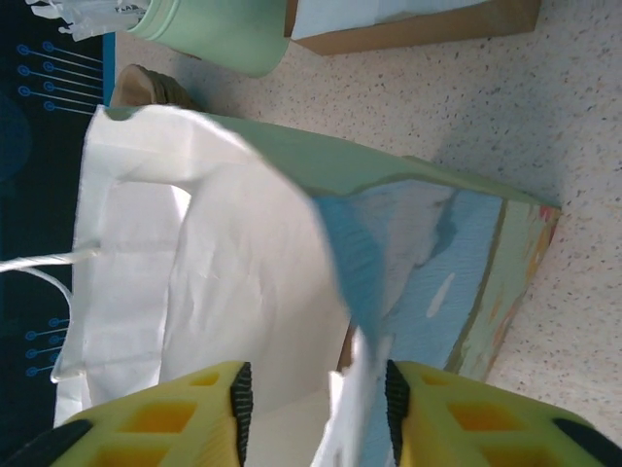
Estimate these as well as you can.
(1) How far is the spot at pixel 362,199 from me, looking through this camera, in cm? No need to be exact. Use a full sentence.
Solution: Looking through the camera, the spot at pixel 362,199 is about 8 centimetres away.
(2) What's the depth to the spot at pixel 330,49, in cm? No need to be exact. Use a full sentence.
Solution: From where the picture was taken, the spot at pixel 330,49 is about 37 centimetres away.
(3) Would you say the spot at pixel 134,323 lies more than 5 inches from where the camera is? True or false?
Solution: True
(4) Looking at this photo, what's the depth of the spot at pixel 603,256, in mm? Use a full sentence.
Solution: In this image, the depth of the spot at pixel 603,256 is roughly 254 millimetres.
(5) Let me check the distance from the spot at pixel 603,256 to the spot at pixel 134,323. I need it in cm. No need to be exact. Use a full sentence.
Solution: The straight-line distance between the spot at pixel 603,256 and the spot at pixel 134,323 is 30 centimetres.
